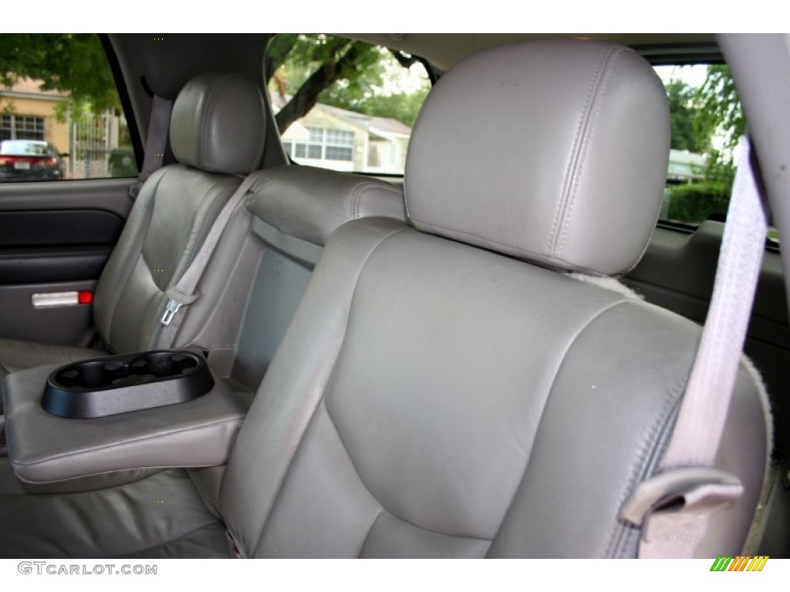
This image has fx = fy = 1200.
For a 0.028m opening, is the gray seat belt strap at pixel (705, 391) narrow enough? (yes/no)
No

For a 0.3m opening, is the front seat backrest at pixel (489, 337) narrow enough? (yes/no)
No

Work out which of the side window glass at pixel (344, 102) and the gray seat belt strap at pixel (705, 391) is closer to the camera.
gray seat belt strap

